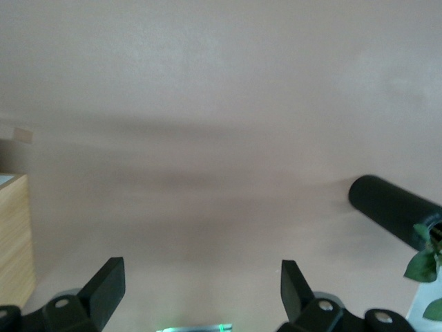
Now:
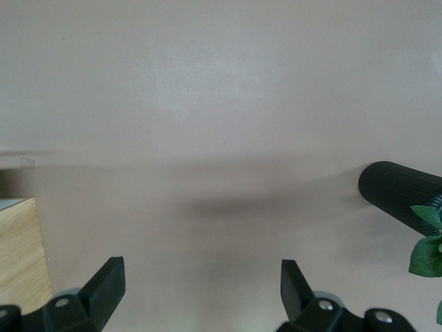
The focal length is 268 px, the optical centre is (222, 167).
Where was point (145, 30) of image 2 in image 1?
[186, 11]
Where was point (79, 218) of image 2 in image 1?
[79, 201]
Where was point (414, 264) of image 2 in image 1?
[410, 271]
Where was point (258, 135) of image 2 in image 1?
[276, 139]
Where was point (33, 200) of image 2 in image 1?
[25, 177]
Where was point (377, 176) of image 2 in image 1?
[370, 189]
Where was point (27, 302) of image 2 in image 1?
[15, 290]
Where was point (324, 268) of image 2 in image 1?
[307, 261]
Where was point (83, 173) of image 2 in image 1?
[91, 154]
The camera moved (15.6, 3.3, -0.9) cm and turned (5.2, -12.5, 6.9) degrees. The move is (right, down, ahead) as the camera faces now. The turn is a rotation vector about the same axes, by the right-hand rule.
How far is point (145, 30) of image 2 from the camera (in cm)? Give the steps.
Match in image 1: (186, 11)
Lens distortion: small
With the camera's turn undone = (186, 11) rotated by (-5.2, 12.5, -6.9) degrees = (229, 45)
Shift in x = 229 - 145 = 84 px
Pixels from centre = 229 - 222 = 7 px
Depth = (focal length * move right - pixels from centre * move ahead) / shift = (268 * 15.6 - 7 * (-0.9)) / 84 = (4180.8 - (-6.3)) / 84 = 4187.1 / 84 = 49.8 cm
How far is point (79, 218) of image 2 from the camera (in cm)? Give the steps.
Match in image 1: (79, 201)
Lens distortion: small
With the camera's turn undone = (79, 201) rotated by (-5.2, 12.5, -6.9) degrees = (151, 235)
Shift in x = 151 - 79 = 72 px
Pixels from centre = 151 - 222 = -71 px
Depth = (focal length * move right - pixels from centre * move ahead) / shift = (268 * 15.6 - (-71) * (-0.9)) / 72 = (4180.8 - 63.9) / 72 = 4116.9 / 72 = 57.2 cm
